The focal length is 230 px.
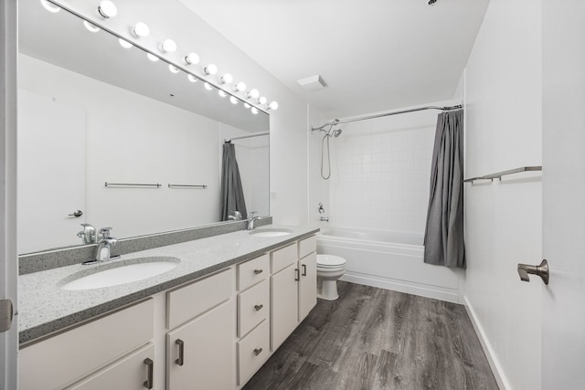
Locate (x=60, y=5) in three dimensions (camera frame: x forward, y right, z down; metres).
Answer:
(1.01, -1.02, -0.84)

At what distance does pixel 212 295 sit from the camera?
105 cm

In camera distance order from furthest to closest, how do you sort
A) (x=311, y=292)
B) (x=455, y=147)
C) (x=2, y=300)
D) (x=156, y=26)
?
(x=455, y=147) → (x=311, y=292) → (x=156, y=26) → (x=2, y=300)

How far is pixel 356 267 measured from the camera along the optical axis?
2.86 metres

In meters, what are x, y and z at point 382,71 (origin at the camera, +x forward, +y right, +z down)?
(2.32, 0.91, -1.25)

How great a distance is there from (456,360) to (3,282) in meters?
2.22

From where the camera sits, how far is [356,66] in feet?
7.30

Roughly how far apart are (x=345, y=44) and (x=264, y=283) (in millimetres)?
1970

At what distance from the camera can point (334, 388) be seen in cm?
134

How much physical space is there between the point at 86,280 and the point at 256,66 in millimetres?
2087

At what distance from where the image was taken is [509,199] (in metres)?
1.21

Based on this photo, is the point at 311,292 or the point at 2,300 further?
the point at 311,292

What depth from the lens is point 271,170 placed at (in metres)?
2.37

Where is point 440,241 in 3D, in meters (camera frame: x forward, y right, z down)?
(2.42, 1.56, 0.49)

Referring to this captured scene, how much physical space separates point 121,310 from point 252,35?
1981mm

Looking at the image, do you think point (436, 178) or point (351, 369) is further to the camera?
point (436, 178)

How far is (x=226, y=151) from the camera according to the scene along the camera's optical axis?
187 centimetres

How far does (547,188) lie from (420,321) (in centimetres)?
193

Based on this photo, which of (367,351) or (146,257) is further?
(367,351)

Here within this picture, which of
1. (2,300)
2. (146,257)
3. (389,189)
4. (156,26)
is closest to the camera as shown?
(2,300)

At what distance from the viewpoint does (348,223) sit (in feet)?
12.4

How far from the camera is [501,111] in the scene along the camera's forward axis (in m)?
1.33

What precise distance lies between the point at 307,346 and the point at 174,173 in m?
1.56
